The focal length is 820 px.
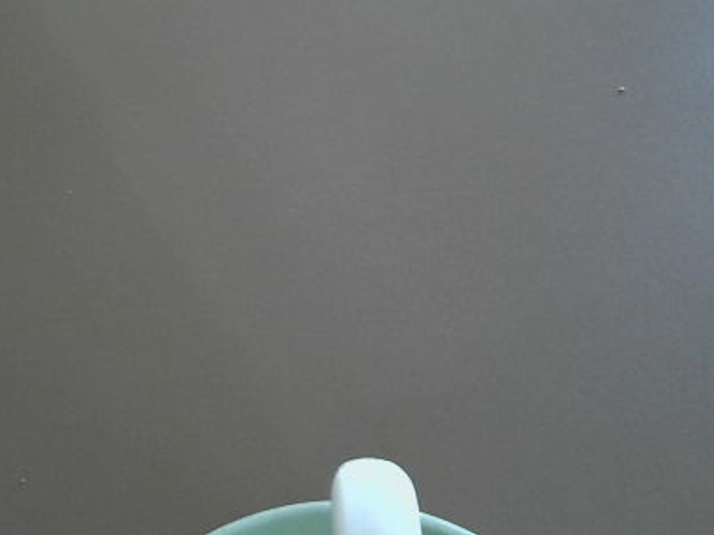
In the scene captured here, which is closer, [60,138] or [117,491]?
[117,491]

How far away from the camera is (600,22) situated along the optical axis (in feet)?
1.198

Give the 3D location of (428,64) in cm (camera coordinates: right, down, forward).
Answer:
(3.1, -8.9, 36.4)

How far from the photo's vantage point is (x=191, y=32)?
0.399 meters

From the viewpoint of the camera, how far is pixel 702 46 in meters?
0.348

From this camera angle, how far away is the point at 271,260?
1.026 feet

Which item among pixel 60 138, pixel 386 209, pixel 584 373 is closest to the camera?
pixel 584 373

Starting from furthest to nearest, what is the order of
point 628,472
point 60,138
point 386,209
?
point 60,138 → point 386,209 → point 628,472

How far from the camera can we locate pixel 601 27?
1.190 feet

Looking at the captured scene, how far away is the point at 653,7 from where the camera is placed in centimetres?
36.6

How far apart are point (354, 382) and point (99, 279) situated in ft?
0.372

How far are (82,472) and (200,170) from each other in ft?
0.445

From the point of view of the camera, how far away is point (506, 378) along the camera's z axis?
0.272 meters

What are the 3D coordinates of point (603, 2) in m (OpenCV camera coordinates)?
(0.109, -0.117, 0.372)

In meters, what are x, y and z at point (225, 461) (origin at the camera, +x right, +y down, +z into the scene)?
(-0.044, 0.065, 0.267)

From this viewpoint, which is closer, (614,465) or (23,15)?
(614,465)

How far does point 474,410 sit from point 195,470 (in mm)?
94

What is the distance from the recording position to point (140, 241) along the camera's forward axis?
1.072 feet

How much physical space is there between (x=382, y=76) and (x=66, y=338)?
17.5 centimetres

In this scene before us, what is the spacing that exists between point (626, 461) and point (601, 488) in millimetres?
12

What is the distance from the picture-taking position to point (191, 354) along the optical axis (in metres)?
0.293

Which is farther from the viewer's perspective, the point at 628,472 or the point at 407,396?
the point at 407,396

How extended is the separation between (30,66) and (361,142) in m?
0.180
